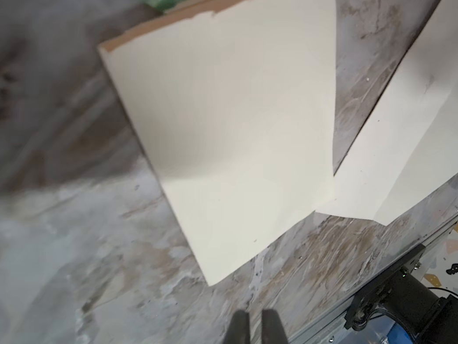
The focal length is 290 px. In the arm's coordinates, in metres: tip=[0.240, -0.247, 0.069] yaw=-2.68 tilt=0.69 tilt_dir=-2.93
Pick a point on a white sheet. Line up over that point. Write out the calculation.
White sheet: pixel (226, 81)
Spot straight below the gripper: (180, 220)
Gap right in the picture ≈ 0.028 m
Gap up in the picture ≈ 0.053 m
Picture right, in the arm's axes = (cos(yaw), sin(yaw)) = (cos(-2.68), sin(-2.68)) = (-0.895, -0.445)
Picture up, in the arm's axes = (-sin(yaw), cos(yaw)) = (0.445, -0.895)
Move = gap right × picture right + gap up × picture up = 0.028 × (-0.895, -0.445) + 0.053 × (0.445, -0.895) = (-0.001, -0.060) m
Target = tip + move = (0.240, -0.247) + (-0.001, -0.060) = (0.239, -0.307) m
Length of the move = √((-0.001)² + (-0.060)²) = 0.060 m
Lined up already (within 0.02 m)? 0.060 ≥ 0.02, so no
